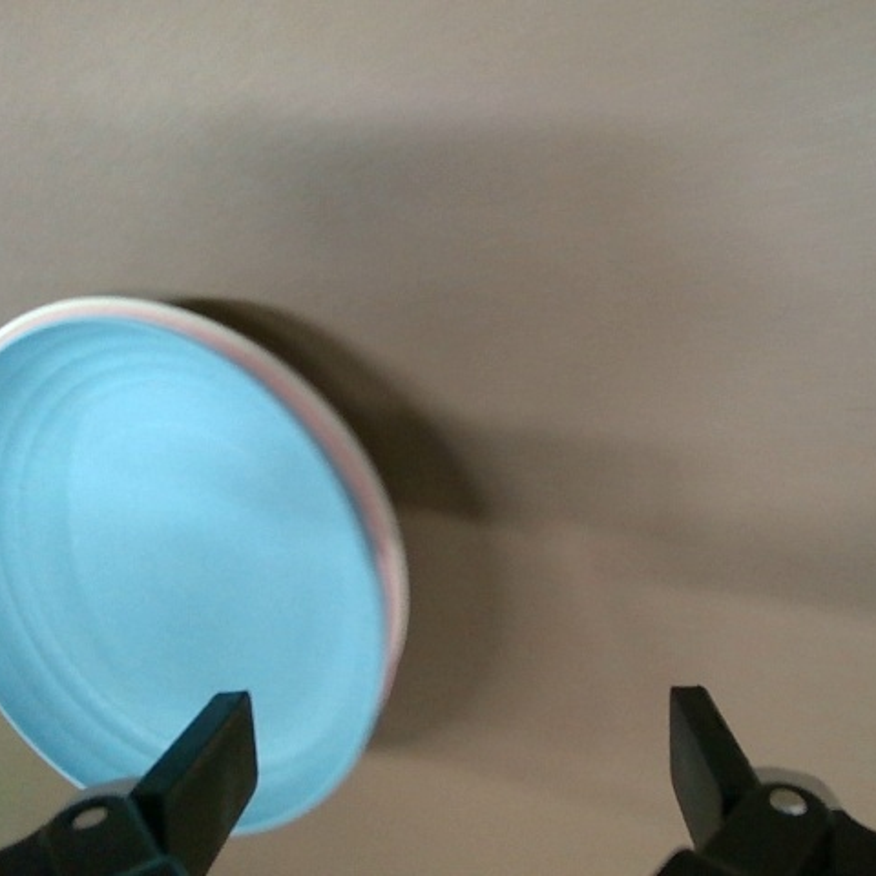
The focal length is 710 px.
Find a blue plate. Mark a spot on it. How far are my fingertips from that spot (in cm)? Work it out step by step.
Where the fingertips would meet: at (465, 698), depth ~ 16.4 cm
Blue plate: at (152, 546), depth ~ 28.9 cm
Ahead = object depth - fingertip depth = 28.9 - 16.4 = 12.5 cm
Right of the fingertips ~ -13.7 cm
Down from the fingertips ~ -1.6 cm
Distance = sqrt(ahead**2 + right**2 + down**2) = sqrt(12.5**2 + (-13.7)**2 + (-1.6)**2) = 18.6 cm
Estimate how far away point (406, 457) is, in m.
0.259
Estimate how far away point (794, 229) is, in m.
0.204
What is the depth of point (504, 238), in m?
0.225
